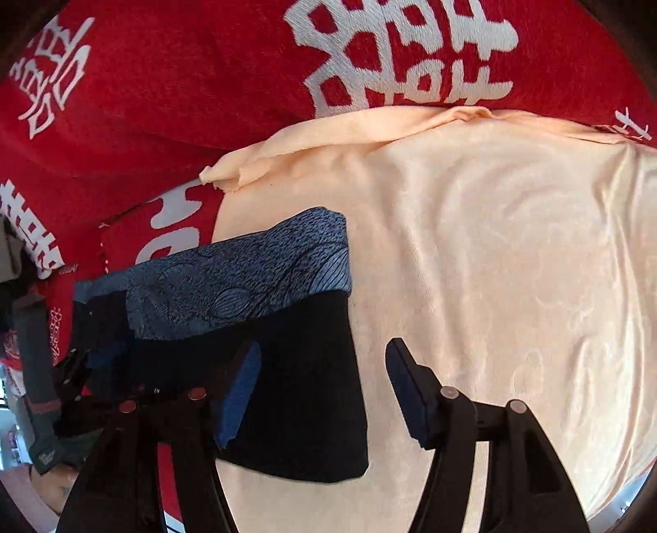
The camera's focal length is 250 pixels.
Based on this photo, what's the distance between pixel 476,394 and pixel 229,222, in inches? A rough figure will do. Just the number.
10
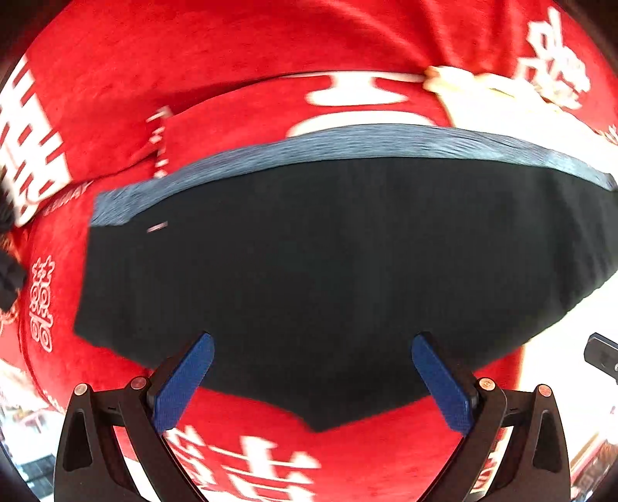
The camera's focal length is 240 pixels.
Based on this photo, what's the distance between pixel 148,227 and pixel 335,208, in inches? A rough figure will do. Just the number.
7
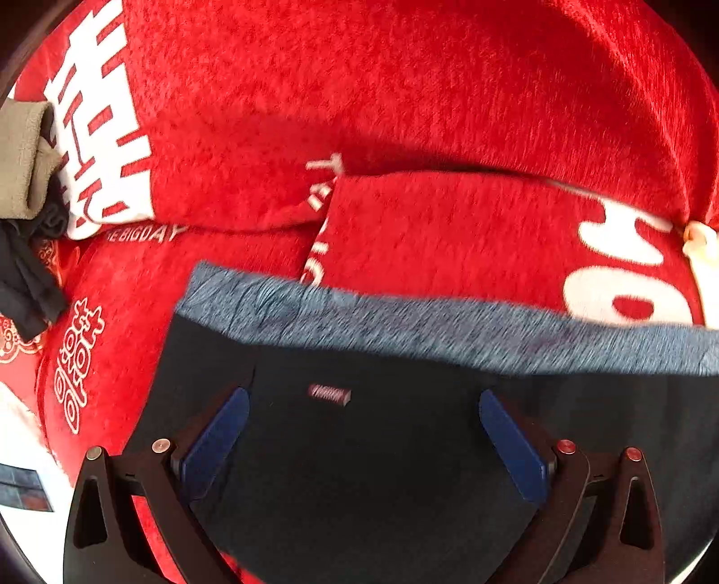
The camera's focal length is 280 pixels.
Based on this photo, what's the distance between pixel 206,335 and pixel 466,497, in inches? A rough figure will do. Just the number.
8
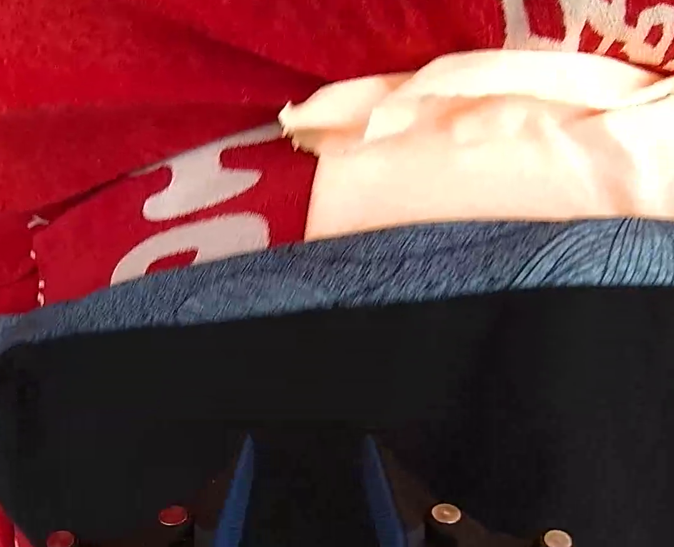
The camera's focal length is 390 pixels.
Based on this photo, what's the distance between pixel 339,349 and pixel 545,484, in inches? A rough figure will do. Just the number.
4
